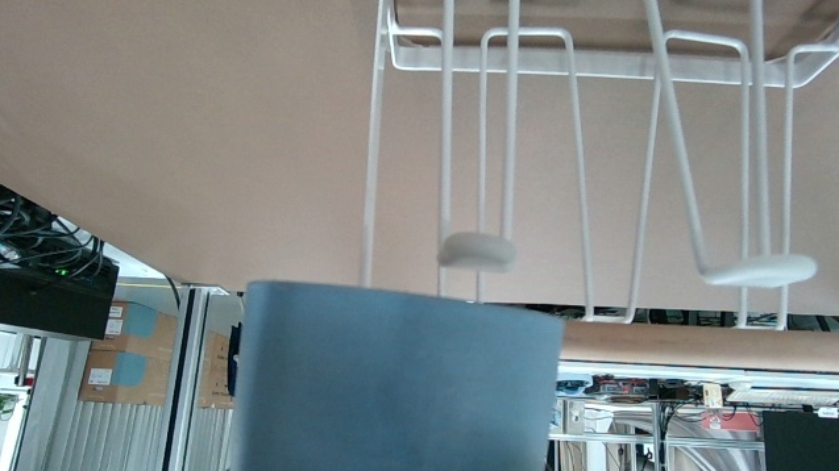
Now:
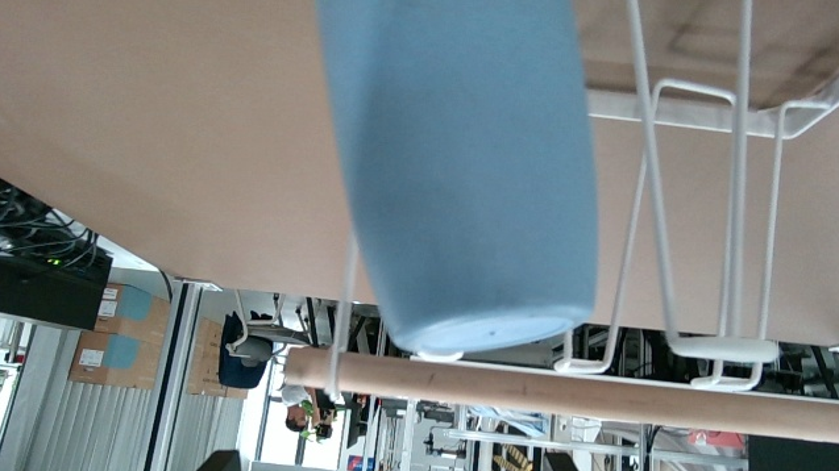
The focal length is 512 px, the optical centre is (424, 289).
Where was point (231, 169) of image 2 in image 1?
[234, 161]
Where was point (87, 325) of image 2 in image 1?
[96, 335]
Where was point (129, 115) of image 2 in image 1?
[131, 109]
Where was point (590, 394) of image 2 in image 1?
[620, 336]
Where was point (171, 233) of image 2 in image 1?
[177, 235]
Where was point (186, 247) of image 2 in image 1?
[191, 250]
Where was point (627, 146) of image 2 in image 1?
[633, 110]
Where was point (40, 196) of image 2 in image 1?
[44, 203]
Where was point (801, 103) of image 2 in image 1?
[810, 47]
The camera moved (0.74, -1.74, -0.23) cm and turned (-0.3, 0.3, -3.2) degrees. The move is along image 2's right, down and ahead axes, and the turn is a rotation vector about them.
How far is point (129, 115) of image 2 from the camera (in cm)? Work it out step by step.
In image 1: (131, 109)
Lens distortion: small
With the camera's turn undone = (131, 109) rotated by (0.3, -0.3, 3.2) degrees = (138, 89)
Shift in y = 89 - 115 = -26 px
Pixels from centre = 89 - 289 = -200 px
Depth = (focal length × move down - pixels from centre × move ahead) / shift = (512 × (-1.74) - (-200) × (-0.23)) / (-26) = (-890.88 - 46) / (-26) = -936.88 / (-26) = 36.0 cm
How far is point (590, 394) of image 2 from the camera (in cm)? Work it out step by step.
In image 1: (620, 336)
Lens distortion: small
With the camera's turn undone = (620, 336) rotated by (0.3, -0.3, 3.2) degrees = (614, 344)
Shift in y = 344 - 394 = -50 px
Pixels from centre = 344 - 289 = 55 px
Depth = (focal length × move down - pixels from centre × move ahead) / shift = (512 × (-1.74) - 55 × (-0.23)) / (-50) = (-890.88 - (-12.65)) / (-50) = -878.23 / (-50) = 17.6 cm
